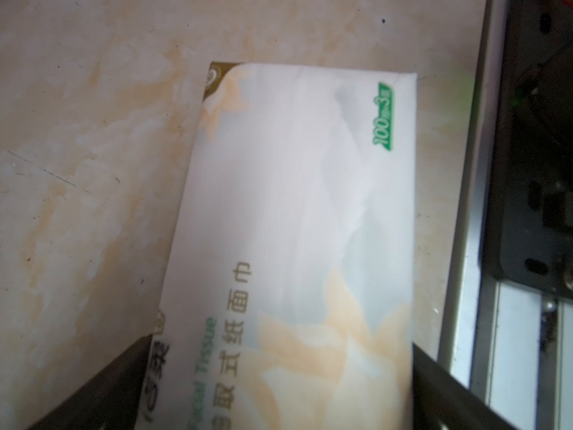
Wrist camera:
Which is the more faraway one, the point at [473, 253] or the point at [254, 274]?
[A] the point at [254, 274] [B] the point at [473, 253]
[B] the point at [473, 253]

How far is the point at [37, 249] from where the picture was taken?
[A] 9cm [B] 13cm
[B] 13cm

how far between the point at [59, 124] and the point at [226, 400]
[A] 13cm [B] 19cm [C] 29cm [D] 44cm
[B] 19cm

